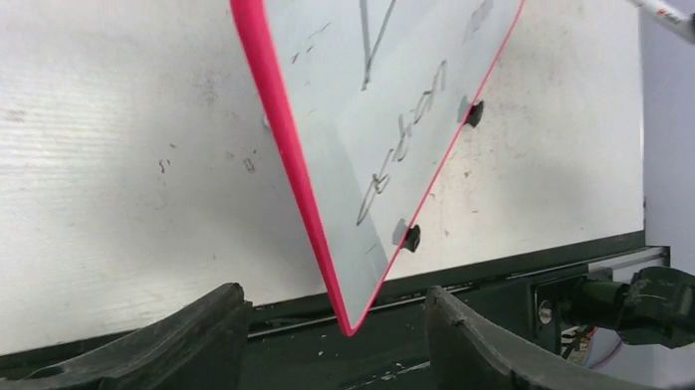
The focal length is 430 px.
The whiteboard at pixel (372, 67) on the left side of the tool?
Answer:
no
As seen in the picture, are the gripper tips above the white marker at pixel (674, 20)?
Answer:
no
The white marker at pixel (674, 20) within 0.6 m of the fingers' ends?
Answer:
yes
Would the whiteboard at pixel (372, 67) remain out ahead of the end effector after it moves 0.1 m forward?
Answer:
no
